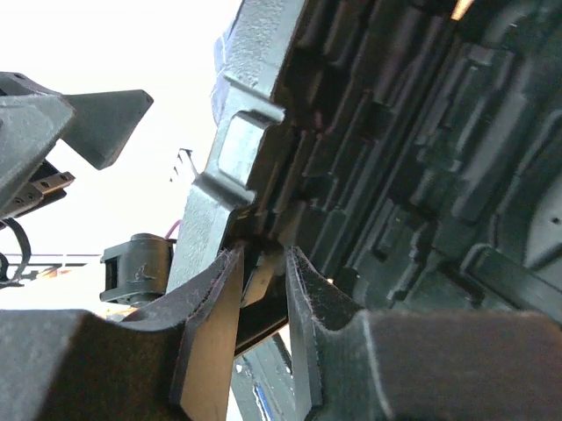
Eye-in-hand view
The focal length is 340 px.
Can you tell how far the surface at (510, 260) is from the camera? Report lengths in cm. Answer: Approximately 18.9 cm.
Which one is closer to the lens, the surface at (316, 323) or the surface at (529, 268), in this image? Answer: Pretty sure it's the surface at (316, 323).
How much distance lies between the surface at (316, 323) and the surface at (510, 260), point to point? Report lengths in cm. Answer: I get 17.3 cm.
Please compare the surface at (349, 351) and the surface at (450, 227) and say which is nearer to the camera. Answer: the surface at (349, 351)
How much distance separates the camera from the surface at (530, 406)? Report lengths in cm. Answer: It's roughly 2.9 cm from the lens.
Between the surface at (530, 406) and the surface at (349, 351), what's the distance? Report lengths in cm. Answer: It comes to 1.7 cm.
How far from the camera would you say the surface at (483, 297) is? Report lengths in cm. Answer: I'd say 19.6 cm.
